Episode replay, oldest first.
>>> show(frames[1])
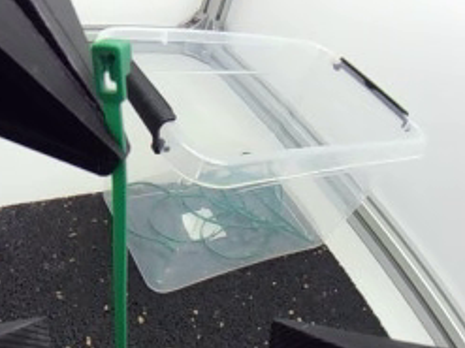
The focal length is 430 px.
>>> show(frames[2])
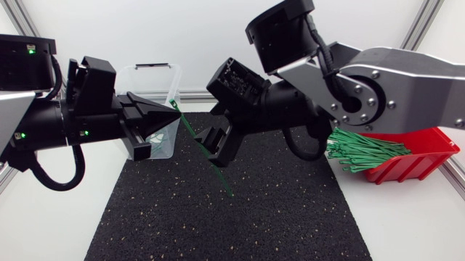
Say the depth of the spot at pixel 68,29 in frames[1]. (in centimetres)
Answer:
Around 10.3 cm
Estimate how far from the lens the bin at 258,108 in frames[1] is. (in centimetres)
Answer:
Around 50.2 cm
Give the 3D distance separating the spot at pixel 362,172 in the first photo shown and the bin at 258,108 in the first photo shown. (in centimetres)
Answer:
Around 16.1 cm
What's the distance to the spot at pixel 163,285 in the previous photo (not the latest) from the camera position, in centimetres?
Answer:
Around 36.7 cm
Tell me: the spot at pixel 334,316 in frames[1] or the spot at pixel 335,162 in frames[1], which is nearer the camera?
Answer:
The spot at pixel 335,162 in frames[1]
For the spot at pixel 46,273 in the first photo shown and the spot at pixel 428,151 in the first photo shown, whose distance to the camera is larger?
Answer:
The spot at pixel 428,151 in the first photo shown
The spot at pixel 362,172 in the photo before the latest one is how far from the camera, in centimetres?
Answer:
Around 39.1 cm
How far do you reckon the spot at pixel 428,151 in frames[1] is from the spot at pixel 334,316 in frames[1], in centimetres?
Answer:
Around 24.8 cm
